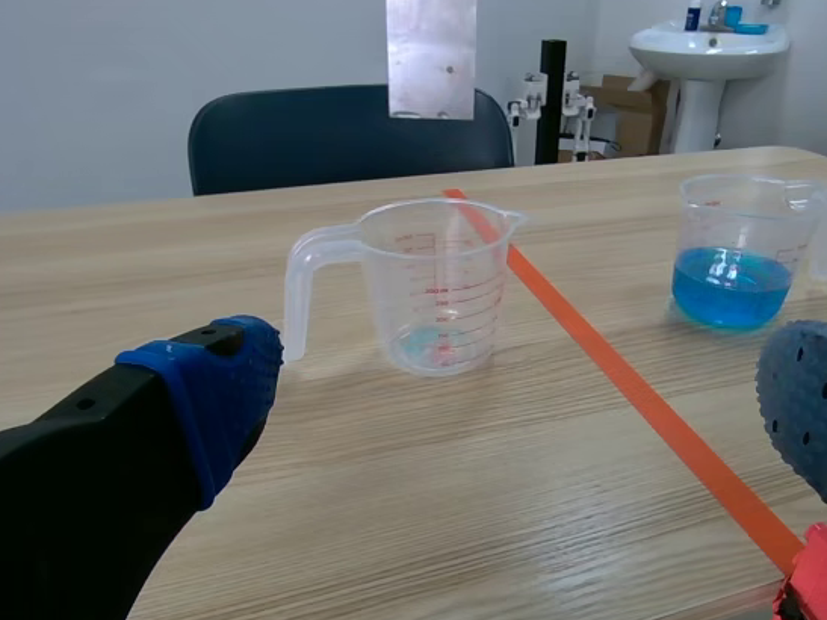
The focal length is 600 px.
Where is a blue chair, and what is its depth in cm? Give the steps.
Location: (346, 132)
Endpoints: (188, 147), (507, 118)
Size in the image = sqrt((507 - 188)**2 + (147 - 118)**2) = 320 px
Real size ~ 41.0 cm
Distance from the camera = focal length * real size / size in the image = 600 * 41.0 / 320 = 76.9 cm
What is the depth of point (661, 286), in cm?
48.1
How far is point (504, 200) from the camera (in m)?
0.662
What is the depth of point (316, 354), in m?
0.391
